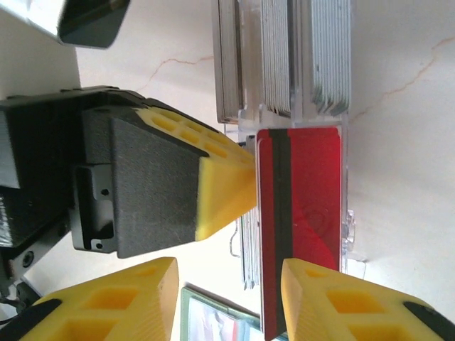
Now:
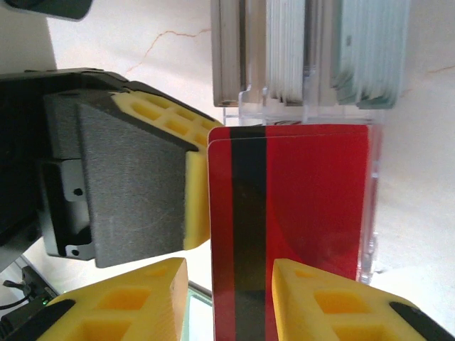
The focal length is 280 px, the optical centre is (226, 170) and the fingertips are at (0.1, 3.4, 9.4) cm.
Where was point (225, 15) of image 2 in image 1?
[223, 49]
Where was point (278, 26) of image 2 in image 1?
[269, 58]
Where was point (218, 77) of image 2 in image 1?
[220, 98]
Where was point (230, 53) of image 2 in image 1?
[229, 79]
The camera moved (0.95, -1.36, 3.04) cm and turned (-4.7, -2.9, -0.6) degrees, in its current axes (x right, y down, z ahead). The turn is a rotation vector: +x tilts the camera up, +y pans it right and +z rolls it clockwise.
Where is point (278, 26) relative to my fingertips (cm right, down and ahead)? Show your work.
Same point in image 1: (269, 58)
Lens distortion: small
With the camera's turn undone = (269, 58) rotated by (4.7, 2.9, 0.6) degrees = (287, 30)
Parallax in x = 287 - 278 = 9 px, too small to triangulate
Depth by eye ≈ 8.4 cm
Right of the camera = (x - centre x) · depth / focal length = (278 - 226) · 8.4 / 280 = 1.6 cm
Down from the camera = (y - centre y) · depth / focal length = (26 - 170) · 8.4 / 280 = -4.3 cm
From the fingertips = (right, down, depth) - fingertips = (1.6, -4.3, 8.4) - (0.1, 3.4, 9.4) = (1.5, -7.7, -1.0) cm
Is that point where the fingertips would close? no
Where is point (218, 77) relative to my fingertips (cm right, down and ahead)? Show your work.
Same point in image 1: (220, 98)
Lens distortion: small
With the camera's turn undone = (220, 98) rotated by (4.7, 2.9, 0.6) degrees = (235, 73)
Parallax in x = 235 - 218 = 17 px
Pixels from centre = 235 - 226 = 9 px
Depth = (focal length · move right - pixels from centre · move ahead) / parallax = (280 · 0.95 - 9 · 3.04) / 17 = (266 - 27.36) / 17 = 238.64 / 17 = 14.0 cm
Right of the camera = (x - centre x) · depth / focal length = (218 - 226) · 14.0 / 280 = -0.4 cm
Down from the camera = (y - centre y) · depth / focal length = (77 - 170) · 14.0 / 280 = -4.7 cm
From the fingertips = (right, down, depth) - fingertips = (-0.4, -4.7, 14.0) - (0.1, 3.4, 9.4) = (-0.5, -8.1, 4.6) cm
Is that point where the fingertips would close? no
